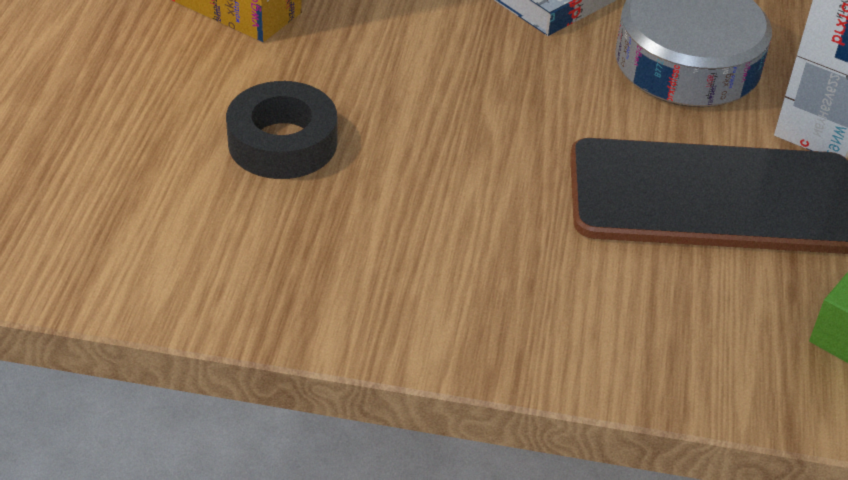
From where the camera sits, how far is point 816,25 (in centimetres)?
70.5

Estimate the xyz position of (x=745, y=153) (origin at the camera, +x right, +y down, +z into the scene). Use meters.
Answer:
(0.172, -0.046, 0.738)

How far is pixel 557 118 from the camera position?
0.765 meters

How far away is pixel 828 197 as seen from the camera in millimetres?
716

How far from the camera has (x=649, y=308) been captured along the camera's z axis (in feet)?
2.184

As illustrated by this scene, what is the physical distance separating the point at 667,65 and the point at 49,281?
0.348 m

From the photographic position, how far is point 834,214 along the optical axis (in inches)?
27.82

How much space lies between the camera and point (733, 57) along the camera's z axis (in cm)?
75.5

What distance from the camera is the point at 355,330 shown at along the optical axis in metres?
0.648

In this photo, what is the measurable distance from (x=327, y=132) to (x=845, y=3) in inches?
10.63

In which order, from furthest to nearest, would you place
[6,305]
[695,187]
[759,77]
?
1. [759,77]
2. [695,187]
3. [6,305]

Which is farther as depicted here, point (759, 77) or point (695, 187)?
point (759, 77)

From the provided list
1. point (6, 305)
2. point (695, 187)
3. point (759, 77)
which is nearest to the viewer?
point (6, 305)

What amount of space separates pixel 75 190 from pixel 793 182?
37.3 cm

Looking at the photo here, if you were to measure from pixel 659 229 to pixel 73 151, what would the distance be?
0.309 m

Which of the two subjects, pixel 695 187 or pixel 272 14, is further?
pixel 272 14

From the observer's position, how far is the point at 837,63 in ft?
2.335

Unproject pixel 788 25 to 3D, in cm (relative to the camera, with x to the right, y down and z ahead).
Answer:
(22.1, -13.0, 83.7)

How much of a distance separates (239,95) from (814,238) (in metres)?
0.308

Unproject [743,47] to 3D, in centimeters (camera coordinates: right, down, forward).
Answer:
(17.6, -10.6, 76.0)

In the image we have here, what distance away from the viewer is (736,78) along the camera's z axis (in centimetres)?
76.3

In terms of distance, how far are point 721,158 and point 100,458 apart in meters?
1.102
